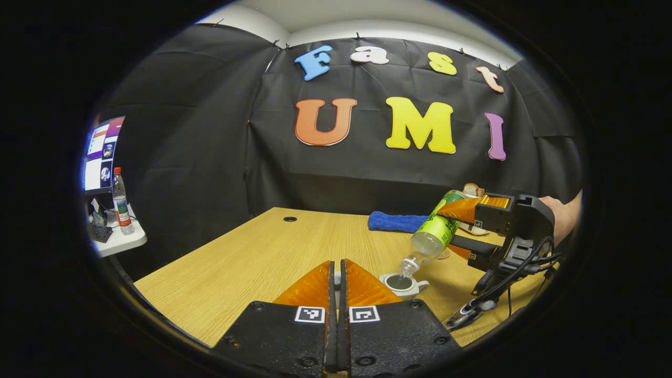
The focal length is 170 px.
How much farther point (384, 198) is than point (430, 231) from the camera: fifty centimetres.
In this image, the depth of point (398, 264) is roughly thirty-three centimetres.
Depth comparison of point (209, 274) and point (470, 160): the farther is point (470, 160).
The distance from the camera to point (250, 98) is seventy centimetres.
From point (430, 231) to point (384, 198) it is fifty-one centimetres.
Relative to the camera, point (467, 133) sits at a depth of fifty-eight centimetres.
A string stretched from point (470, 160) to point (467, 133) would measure sixteen centimetres.
